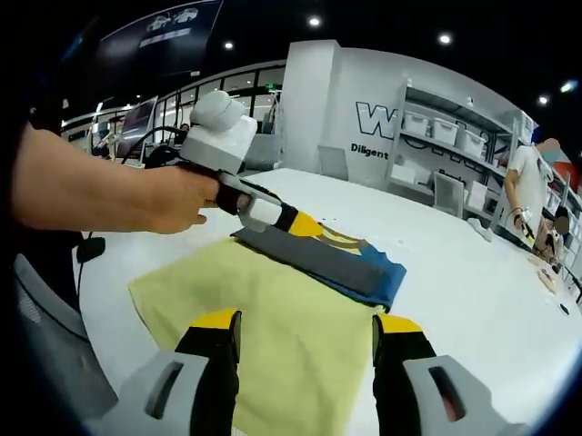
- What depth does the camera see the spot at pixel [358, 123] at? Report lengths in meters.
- 2.266 m.
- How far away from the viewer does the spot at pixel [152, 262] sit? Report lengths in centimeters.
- 27.1 cm.
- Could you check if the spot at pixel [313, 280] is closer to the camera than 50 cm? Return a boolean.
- True
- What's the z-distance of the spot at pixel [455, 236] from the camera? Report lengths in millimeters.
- 576 mm.
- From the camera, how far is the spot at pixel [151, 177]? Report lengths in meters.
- 0.122 m.
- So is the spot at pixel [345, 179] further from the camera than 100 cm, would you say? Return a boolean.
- True
